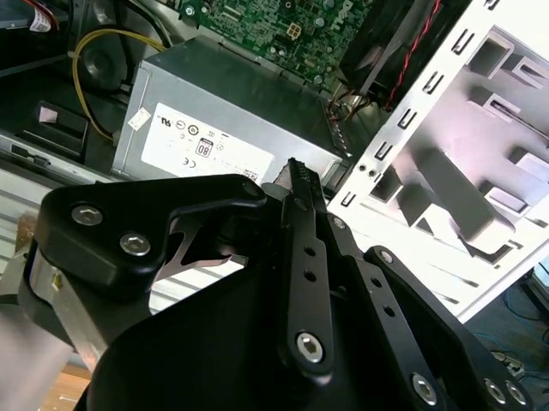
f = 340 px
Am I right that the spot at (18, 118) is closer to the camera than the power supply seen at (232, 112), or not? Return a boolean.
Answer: false
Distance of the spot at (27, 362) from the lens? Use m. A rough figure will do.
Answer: 0.38 m.
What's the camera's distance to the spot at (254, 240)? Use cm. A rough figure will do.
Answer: Looks like 12 cm.
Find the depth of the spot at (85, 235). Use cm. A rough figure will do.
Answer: Looks like 7 cm.
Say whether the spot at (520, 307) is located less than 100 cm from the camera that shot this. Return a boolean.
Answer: false
